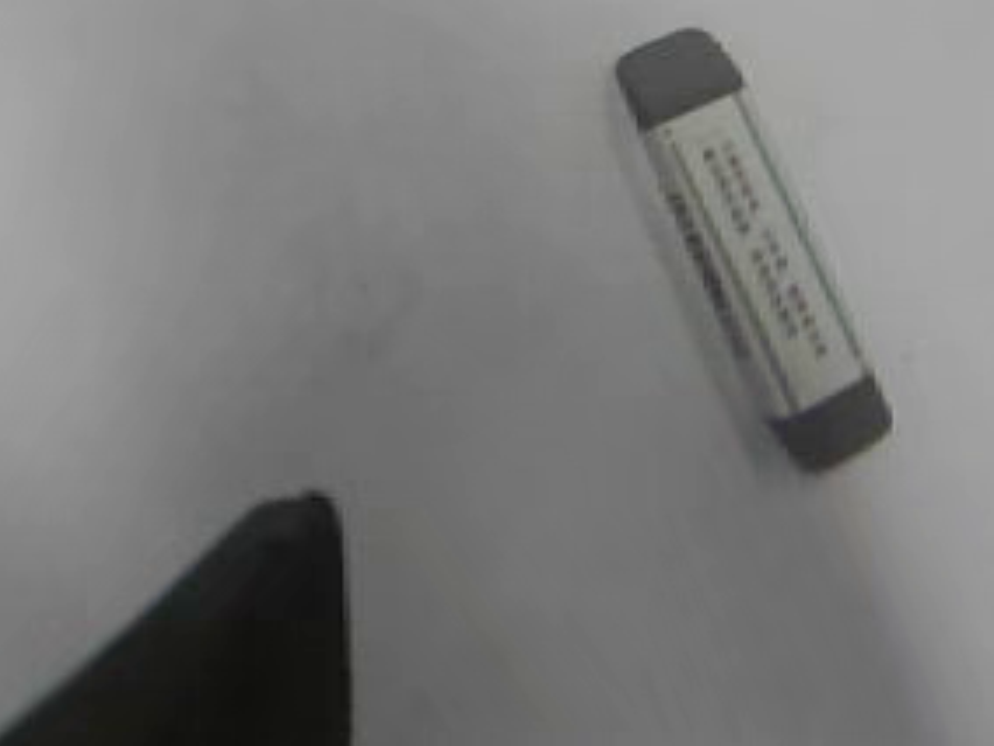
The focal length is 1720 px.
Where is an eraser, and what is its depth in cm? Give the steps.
Position in the image: (729, 194)
Opposite edges: (658, 39), (846, 458)
Size in the image = sqrt((846 - 658)**2 + (458 - 39)**2) = 459 px
Physical size ~ 6.7 cm
Depth = focal length * physical size / size in the image = 1720 * 6.7 / 459 = 25.1 cm
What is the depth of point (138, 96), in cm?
23.5
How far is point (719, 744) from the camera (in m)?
0.248
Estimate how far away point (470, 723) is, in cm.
23.9
